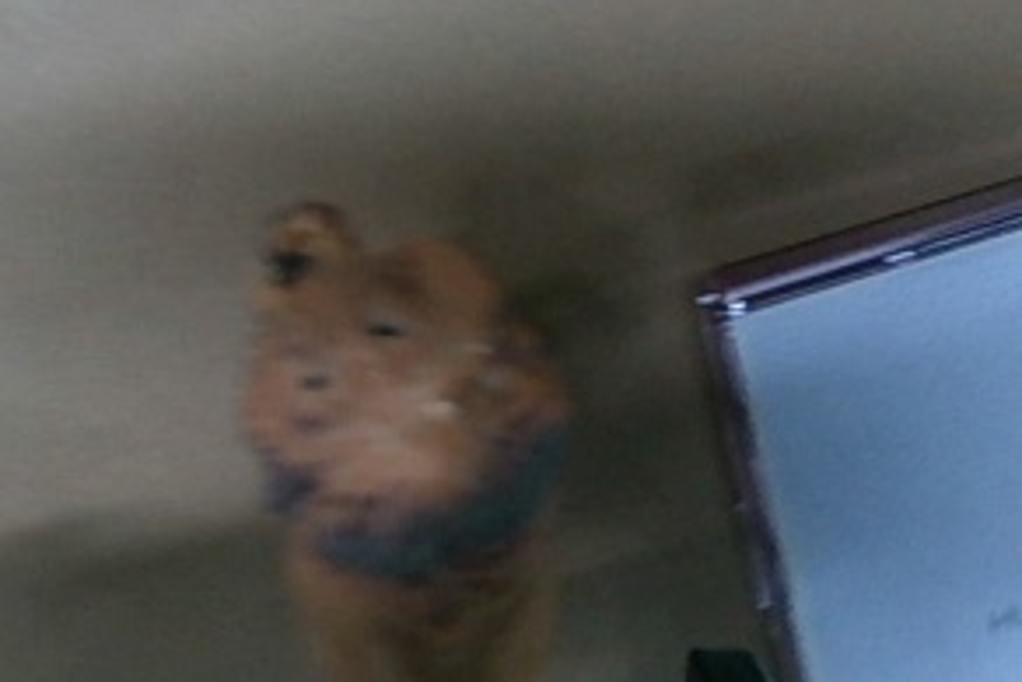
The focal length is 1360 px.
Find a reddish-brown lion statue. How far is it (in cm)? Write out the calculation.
Pixel: (421, 606)
Edge pixels: (294, 603), (551, 535)
Apparent size = sqrt((551 - 294)**2 + (603 - 535)**2) = 266 px
Physical size ~ 3.1 cm
Distance from the camera = focal length * physical size / apparent size = 1360 * 3.1 / 266 = 15.8 cm
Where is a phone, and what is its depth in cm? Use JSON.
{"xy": [1009, 487], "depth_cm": 19.6}
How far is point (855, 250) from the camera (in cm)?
19.7
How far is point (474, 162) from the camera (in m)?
0.197
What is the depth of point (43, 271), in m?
0.193
